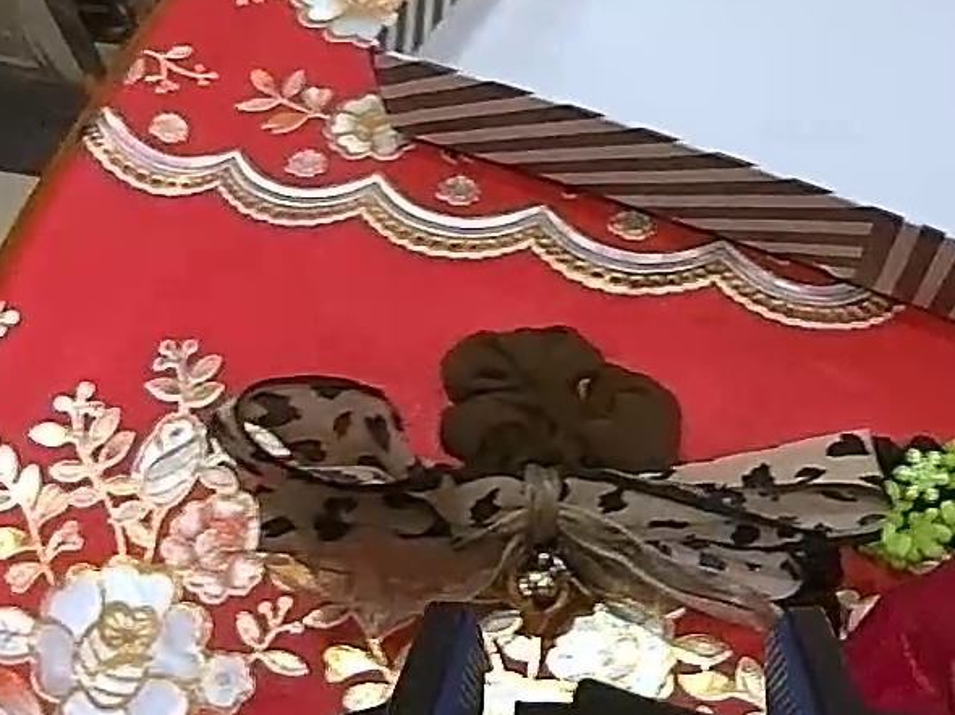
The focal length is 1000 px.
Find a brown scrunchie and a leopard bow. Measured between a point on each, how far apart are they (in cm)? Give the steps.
Brown scrunchie: at (536, 398), depth ≈ 21.6 cm
Leopard bow: at (725, 537), depth ≈ 21.5 cm
Difference across the image ≈ 5.1 cm
Depth difference = 21.6 - 21.5 = 0.1 cm
Straight-line distance = sqrt(difference across the image^2 + depth difference^2) = sqrt(5.1^2 + 0.1^2) = 5.1 cm
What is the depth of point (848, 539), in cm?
22.6
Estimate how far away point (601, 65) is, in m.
0.306
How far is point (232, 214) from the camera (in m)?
0.281
